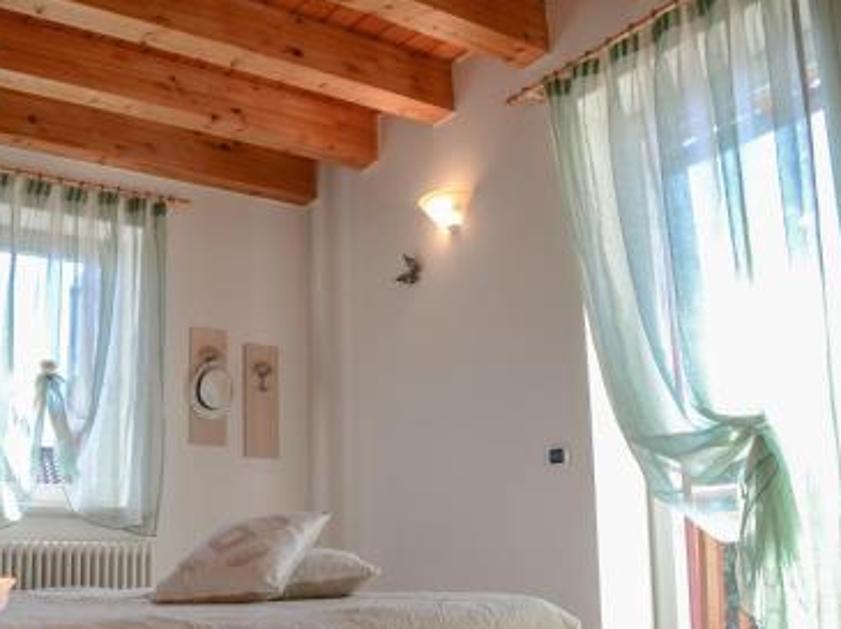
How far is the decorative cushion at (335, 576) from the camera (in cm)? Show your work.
Endpoints: (292, 575), (379, 572)
Actual size ~ 24.0 cm
Size in pixels = sqrt((379 - 292)**2 + (575 - 572)**2) = 87 px
Focal length ~ 960 px
Depth = focal length * actual size / size in pixels = 960 * 24.0 / 87 = 264.8 cm
